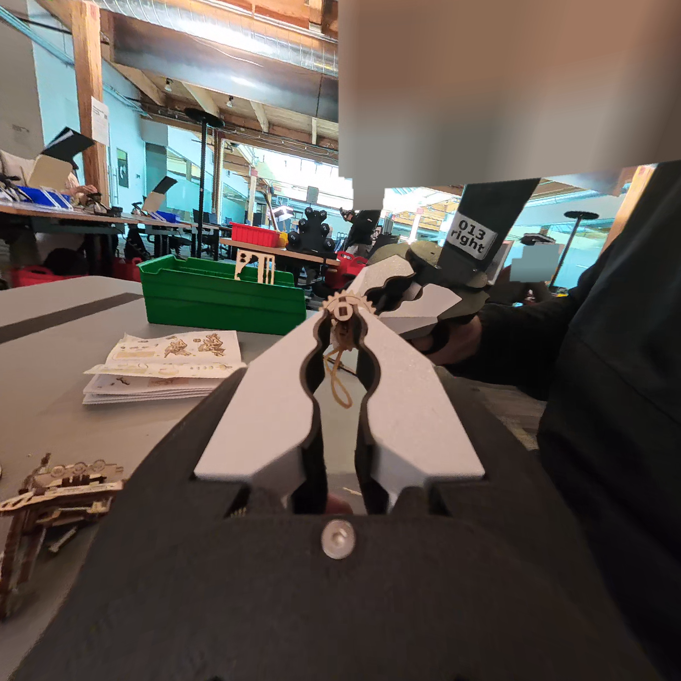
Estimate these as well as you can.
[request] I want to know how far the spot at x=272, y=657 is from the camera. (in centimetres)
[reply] 3.8 cm
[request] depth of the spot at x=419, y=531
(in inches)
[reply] 2.0 in
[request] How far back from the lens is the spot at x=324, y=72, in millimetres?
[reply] 3204 mm
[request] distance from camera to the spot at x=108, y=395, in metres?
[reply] 0.300 m
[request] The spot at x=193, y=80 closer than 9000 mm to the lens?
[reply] Yep
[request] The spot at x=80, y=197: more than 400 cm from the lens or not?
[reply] Nope
